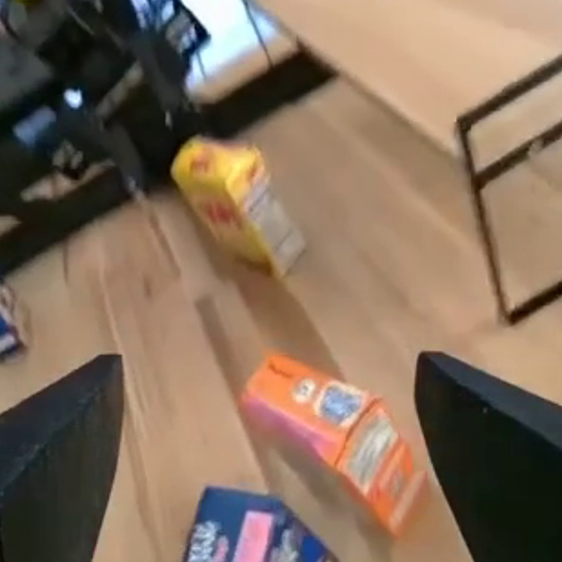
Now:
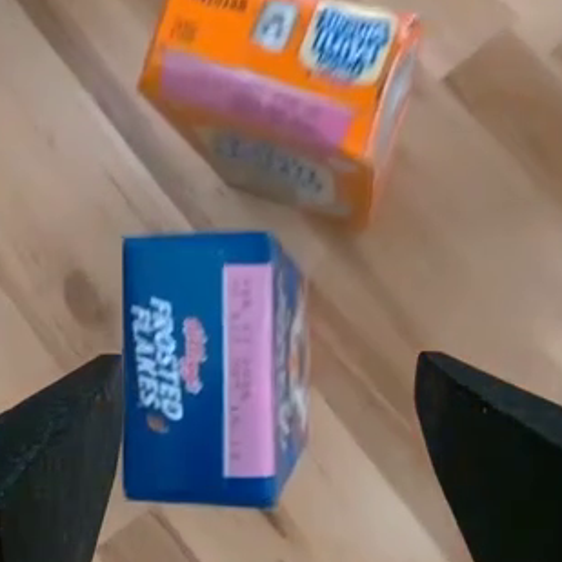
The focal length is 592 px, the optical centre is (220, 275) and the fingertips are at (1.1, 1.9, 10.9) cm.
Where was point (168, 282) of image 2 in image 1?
[220, 514]
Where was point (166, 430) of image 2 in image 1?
out of view
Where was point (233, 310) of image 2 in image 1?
[246, 537]
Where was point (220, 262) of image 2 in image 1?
[247, 508]
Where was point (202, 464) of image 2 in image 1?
out of view
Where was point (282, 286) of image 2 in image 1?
[291, 541]
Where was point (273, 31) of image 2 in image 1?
[302, 392]
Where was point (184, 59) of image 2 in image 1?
[256, 399]
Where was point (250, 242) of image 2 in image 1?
[267, 501]
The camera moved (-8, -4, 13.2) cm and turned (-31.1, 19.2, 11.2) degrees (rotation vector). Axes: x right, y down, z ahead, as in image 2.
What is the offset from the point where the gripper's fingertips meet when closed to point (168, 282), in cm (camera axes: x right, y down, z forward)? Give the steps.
Match in image 1: (220, 514)
Lens distortion: small
Without the rotation = (220, 514) rotated by (31.1, -19.2, -11.2) degrees = (32, 198)
Disparity in x = 32 − 168 = -136 px
Pixels from centre = 32 − 220 = -188 px
Depth = (focal length × move right − pixels from centre × move ahead) / disparity = (592 × (-8) − (-188) × 13.2) / (-136) = (-4736 − (-2481.6)) / (-136) = -2254.4 / (-136) = 16.6 cm
Right of the camera = (x − centre x) × depth / focal length = (168 − 220) × 16.6 / 592 = -1.5 cm
Down from the camera = (y − centre y) × depth / focal length = (282 − 275) × 16.6 / 592 = 0.2 cm
Offset = (right, down, depth) − fingertips = (-1.5, 0.2, 16.6) − (1.1, 1.9, 10.9) = (-2.6, -1.7, 5.7) cm
Between the fingers? no
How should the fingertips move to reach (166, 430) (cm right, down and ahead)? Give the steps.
Match in image 1: out of view, so can't triangulate
Depth ≈ 15.5 cm
Right of the camera = (x − centre x) × depth / focal length = (166 − 220) × 15.5 / 592 = -1.4 cm
Down from the camera = (y − centre y) × depth / focal length = (430 − 275) × 15.5 / 592 = 4.1 cm
Offset = (right, down, depth) − fingertips = (-1.4, 4.1, 15.5) − (1.1, 1.9, 10.9) = (-2.5, 2.2, 4.6) cm
Between the fingers? no
